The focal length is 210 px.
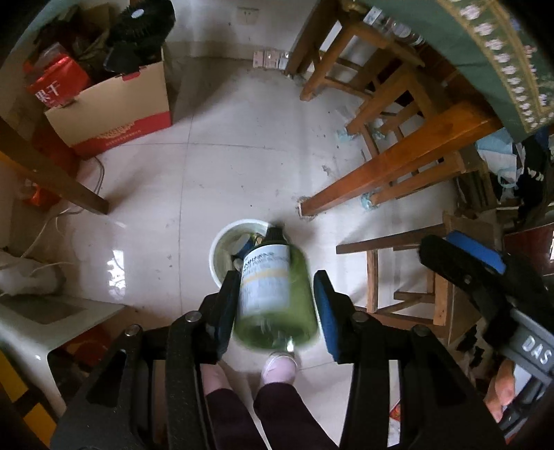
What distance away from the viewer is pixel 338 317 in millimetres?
77

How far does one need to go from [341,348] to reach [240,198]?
605 millimetres

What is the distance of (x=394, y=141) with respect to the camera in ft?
2.959

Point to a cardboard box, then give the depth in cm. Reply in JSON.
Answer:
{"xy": [114, 104], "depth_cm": 36.9}

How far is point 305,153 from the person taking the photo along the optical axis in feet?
2.435

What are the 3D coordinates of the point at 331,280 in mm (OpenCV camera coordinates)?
(181, 191, 682)

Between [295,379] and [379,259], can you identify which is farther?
[379,259]

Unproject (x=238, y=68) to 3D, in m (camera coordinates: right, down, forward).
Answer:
(-0.170, -0.677, 0.737)

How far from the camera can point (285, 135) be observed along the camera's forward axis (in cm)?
73.2

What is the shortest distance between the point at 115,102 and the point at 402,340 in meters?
0.670

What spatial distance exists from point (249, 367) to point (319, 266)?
40.3 centimetres

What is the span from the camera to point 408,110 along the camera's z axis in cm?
63.1

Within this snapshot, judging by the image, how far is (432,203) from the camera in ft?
3.125

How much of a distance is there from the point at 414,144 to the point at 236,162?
531 millimetres

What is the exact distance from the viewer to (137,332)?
0.198 feet

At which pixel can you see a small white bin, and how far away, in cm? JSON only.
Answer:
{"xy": [221, 242], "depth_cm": 46.8}

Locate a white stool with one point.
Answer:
(45, 318)

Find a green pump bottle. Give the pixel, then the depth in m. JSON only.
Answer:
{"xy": [273, 297], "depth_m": 0.082}

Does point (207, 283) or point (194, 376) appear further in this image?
point (207, 283)

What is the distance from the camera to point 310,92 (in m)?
0.735

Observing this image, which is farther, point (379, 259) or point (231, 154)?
point (379, 259)
